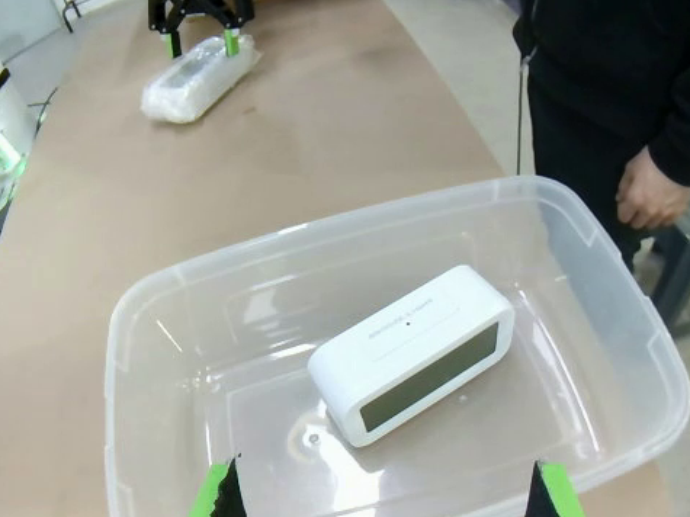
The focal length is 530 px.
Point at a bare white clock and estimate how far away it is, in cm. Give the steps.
Pixel: (413, 352)
Edge pixels: (326, 406), (505, 297)
Size in the image = √((505 − 326)² + (406 − 297)²) = 210 px
Real size ≈ 13.3 cm
Depth = focal length × real size ÷ size in the image = 530 × 13.3 ÷ 210 = 33.6 cm
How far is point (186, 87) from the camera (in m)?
0.577
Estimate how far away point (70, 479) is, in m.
0.376
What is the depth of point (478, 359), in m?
0.355
